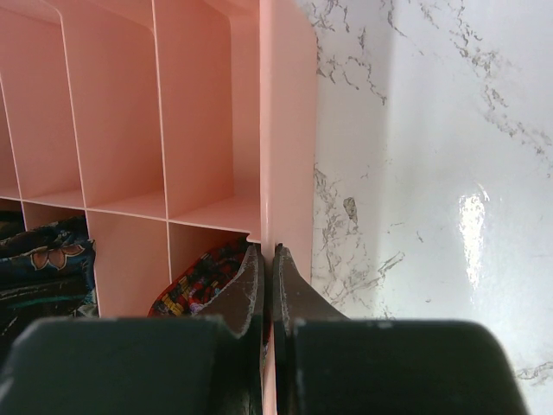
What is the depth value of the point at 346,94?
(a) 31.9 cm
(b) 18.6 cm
b
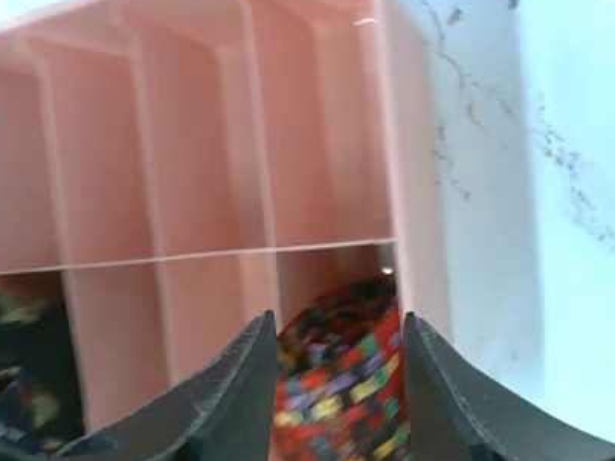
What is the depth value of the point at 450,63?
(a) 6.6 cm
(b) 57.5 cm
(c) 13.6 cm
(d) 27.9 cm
d
